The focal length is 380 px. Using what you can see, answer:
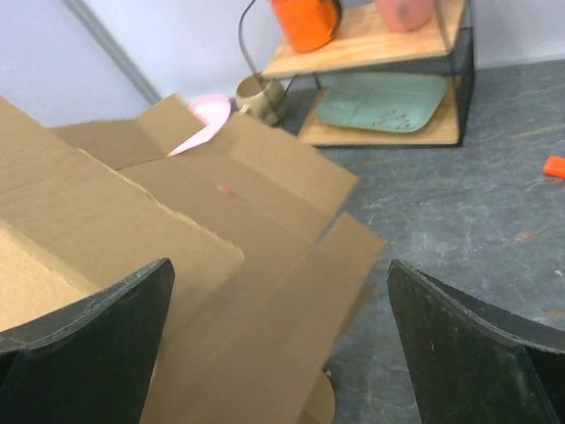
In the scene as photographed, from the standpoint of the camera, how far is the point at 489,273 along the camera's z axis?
45.5cm

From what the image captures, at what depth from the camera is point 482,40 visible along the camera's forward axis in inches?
25.10

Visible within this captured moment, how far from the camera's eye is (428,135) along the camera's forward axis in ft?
1.961

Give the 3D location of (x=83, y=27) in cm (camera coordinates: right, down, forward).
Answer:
(-46.8, -43.4, 89.7)

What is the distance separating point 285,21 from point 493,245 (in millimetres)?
421

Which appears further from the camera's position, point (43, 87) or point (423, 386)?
point (43, 87)

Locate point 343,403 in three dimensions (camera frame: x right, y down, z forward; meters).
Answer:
(0.070, 0.222, 0.438)

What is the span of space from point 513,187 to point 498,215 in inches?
1.92

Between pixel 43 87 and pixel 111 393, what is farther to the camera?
pixel 43 87

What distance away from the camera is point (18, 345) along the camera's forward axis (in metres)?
0.072

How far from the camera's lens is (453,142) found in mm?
572

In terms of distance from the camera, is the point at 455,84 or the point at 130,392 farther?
the point at 455,84

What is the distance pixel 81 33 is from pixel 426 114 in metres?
0.802

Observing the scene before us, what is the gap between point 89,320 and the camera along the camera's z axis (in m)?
0.088

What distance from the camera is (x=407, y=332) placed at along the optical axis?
12.5cm

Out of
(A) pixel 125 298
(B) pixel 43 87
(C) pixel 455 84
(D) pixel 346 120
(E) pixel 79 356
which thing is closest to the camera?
(E) pixel 79 356

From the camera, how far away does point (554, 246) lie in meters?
0.442

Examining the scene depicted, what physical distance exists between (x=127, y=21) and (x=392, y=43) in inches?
25.89

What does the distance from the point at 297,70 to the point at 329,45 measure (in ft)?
0.203

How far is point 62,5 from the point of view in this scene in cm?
85.4

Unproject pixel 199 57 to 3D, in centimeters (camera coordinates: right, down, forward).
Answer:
(-19.6, -36.5, 90.2)

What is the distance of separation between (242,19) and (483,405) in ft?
2.694

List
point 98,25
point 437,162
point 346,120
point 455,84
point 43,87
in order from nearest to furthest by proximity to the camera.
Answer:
point 455,84, point 437,162, point 346,120, point 43,87, point 98,25
